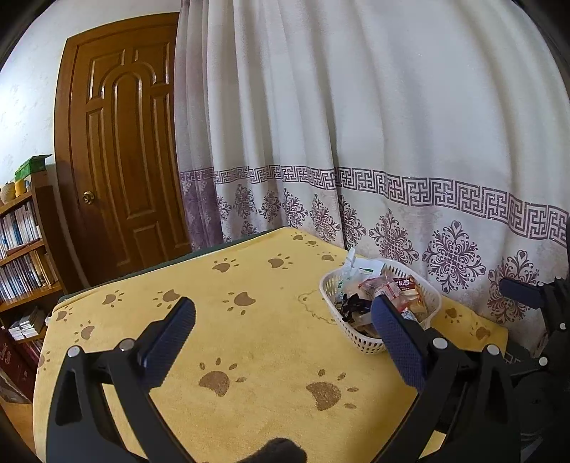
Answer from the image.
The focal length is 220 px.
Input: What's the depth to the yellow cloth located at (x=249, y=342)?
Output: Estimated at 308 millimetres.
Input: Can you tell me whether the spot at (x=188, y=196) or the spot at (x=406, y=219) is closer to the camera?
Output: It looks like the spot at (x=406, y=219) is nearer.
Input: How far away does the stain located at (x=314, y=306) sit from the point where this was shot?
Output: Roughly 376 millimetres from the viewpoint.
